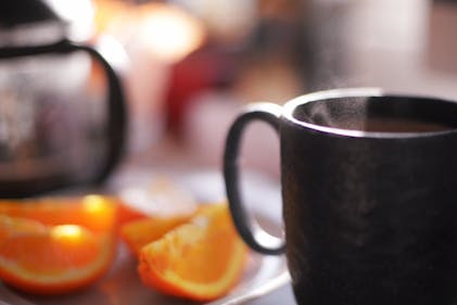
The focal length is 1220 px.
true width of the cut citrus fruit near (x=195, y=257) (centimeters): 5.0
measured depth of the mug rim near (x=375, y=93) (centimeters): 56.2
